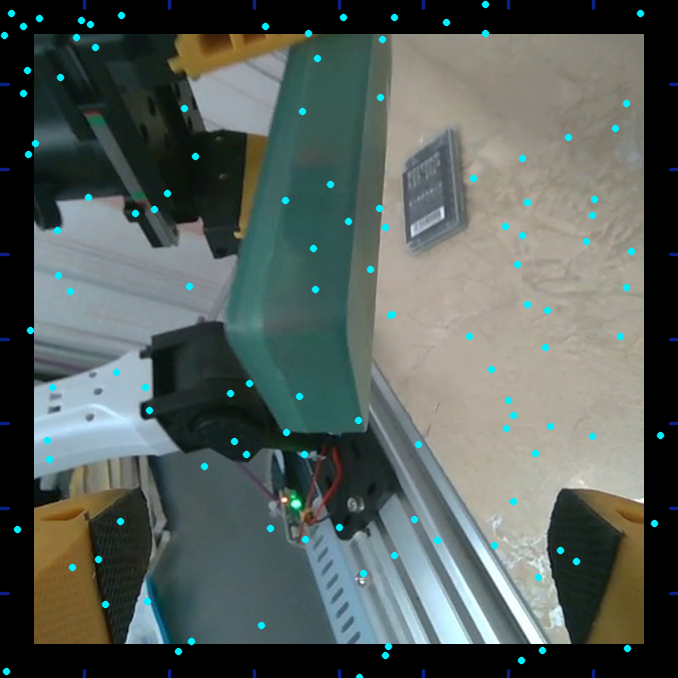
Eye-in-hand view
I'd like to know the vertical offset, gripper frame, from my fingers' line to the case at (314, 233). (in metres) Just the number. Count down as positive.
-0.035
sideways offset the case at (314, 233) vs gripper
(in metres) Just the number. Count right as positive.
-0.008
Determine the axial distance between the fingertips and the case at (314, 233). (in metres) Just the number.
0.053
